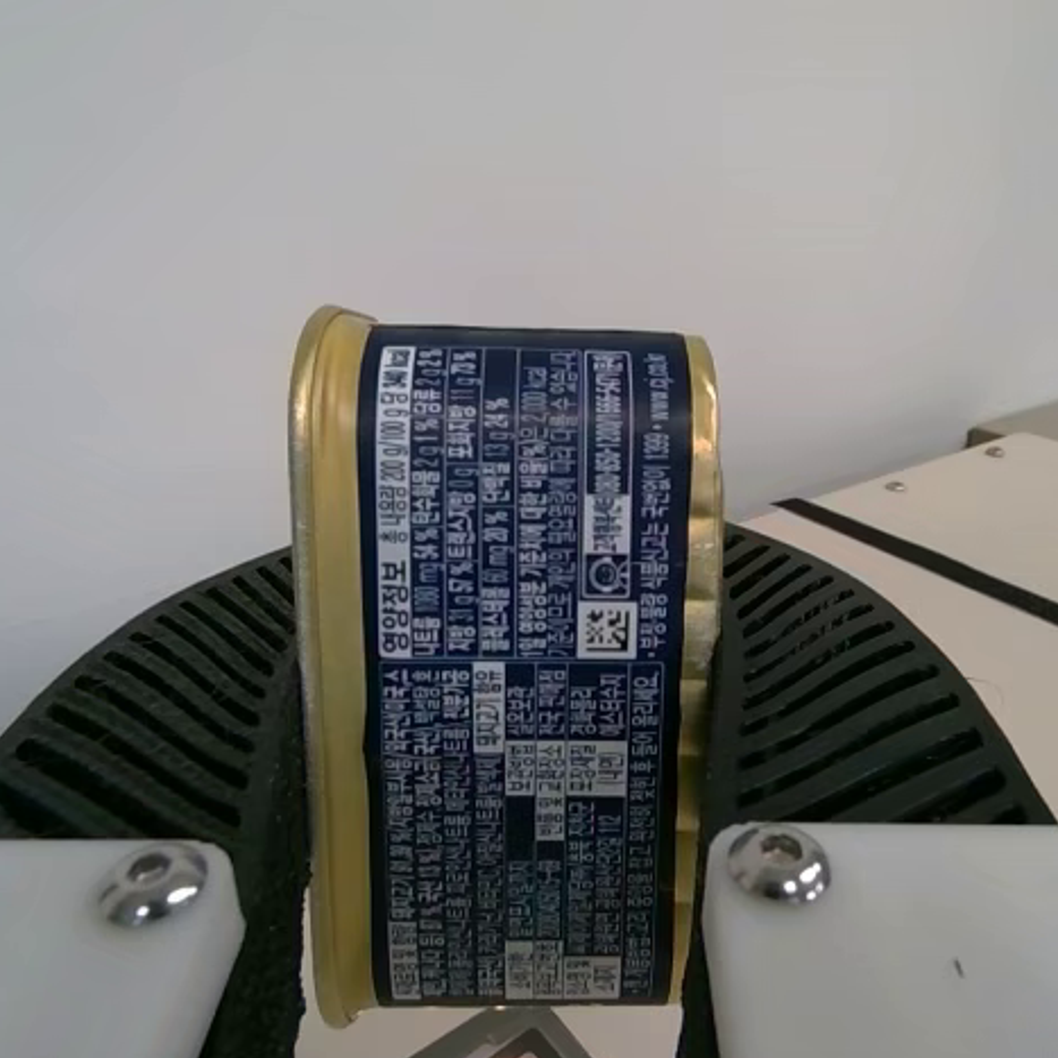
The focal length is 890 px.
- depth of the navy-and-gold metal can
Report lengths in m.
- Estimated at 0.096 metres.
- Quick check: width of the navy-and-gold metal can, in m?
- About 0.046 metres, judging by the image.
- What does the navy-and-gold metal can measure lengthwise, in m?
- It measures roughly 0.081 metres.
